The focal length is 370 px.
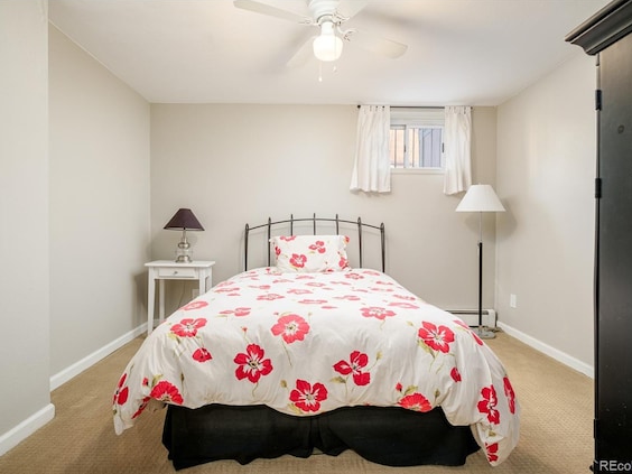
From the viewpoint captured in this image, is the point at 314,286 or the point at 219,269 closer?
the point at 314,286

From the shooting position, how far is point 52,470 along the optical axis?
1599mm

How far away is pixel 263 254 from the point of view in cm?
391

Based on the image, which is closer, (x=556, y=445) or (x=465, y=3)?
(x=556, y=445)

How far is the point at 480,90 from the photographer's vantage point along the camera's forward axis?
3510 millimetres

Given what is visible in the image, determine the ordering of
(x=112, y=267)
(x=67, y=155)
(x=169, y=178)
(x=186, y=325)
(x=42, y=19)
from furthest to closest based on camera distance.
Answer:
(x=169, y=178) → (x=112, y=267) → (x=67, y=155) → (x=42, y=19) → (x=186, y=325)

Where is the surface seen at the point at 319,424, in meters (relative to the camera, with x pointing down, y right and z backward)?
(0.86, 0.02, -1.71)

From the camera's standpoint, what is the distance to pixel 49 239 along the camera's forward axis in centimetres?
241

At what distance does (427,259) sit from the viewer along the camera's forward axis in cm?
399

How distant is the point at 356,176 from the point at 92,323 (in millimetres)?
2716

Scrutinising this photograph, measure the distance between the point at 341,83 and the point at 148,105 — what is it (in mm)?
2037

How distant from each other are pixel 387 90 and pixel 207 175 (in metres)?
1.99

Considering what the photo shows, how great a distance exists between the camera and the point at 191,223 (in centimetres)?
352

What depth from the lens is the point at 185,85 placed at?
11.1 ft

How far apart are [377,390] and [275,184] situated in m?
2.71

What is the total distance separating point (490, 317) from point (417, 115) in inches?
89.9

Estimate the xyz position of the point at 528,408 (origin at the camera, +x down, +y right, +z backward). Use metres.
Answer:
(1.01, 1.25, -2.20)

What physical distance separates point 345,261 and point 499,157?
2.08 meters

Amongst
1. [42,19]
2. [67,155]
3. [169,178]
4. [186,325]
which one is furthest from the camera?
[169,178]

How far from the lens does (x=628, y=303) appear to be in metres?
1.05

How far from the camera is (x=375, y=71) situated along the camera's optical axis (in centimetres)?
307

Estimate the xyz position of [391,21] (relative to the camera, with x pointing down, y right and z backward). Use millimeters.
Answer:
(-1351, 474, -2333)

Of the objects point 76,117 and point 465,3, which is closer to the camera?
point 465,3
